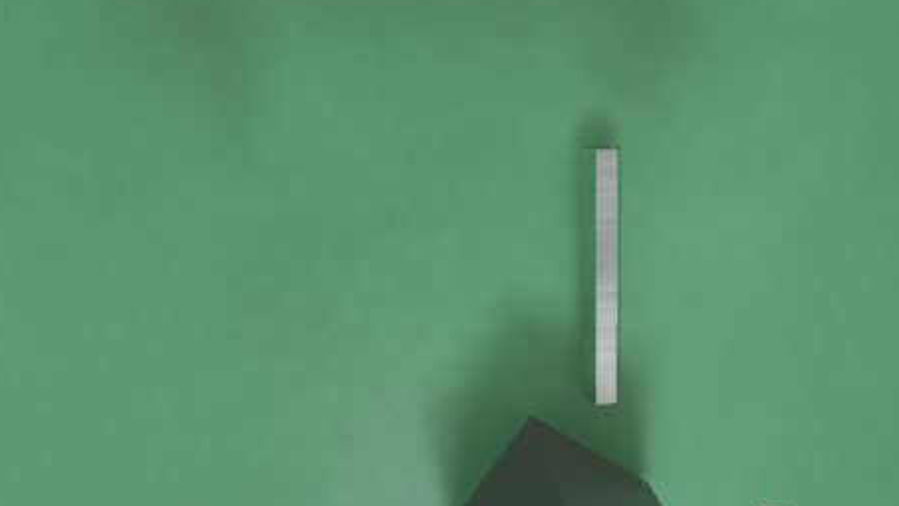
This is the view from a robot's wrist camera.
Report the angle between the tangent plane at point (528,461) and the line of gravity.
Around 0 degrees.
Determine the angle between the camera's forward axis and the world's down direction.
Around 16 degrees.
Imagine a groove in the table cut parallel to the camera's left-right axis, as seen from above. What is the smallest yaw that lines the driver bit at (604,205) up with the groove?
Around 87 degrees.
